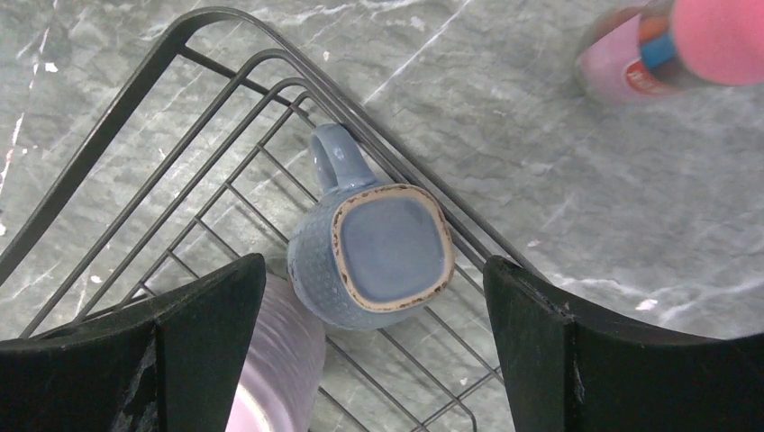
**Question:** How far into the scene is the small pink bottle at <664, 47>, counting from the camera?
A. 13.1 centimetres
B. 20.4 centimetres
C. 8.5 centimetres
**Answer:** A.

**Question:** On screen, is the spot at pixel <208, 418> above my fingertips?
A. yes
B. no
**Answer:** B.

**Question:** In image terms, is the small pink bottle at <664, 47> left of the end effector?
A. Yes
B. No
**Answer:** B.

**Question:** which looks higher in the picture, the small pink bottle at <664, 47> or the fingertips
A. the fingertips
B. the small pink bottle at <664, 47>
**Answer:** B.

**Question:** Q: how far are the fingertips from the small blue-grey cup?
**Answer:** 2.2 centimetres

